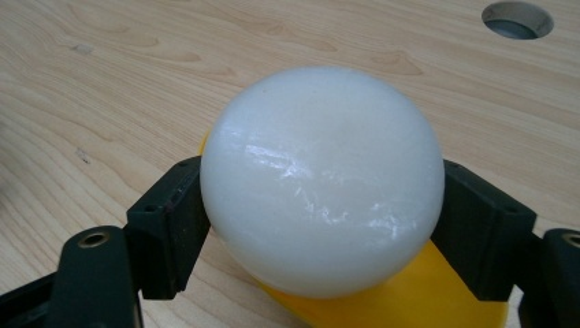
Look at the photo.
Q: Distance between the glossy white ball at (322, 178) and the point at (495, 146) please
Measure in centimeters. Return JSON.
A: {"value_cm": 16.4}
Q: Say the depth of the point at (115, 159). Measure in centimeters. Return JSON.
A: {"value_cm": 20.2}
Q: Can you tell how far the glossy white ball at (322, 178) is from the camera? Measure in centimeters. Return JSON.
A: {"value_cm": 6.7}
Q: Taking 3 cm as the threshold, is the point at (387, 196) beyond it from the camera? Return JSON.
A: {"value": true}
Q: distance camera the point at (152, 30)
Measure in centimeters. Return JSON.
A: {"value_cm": 27.4}
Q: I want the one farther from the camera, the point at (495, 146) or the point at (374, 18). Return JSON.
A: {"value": "point at (374, 18)"}
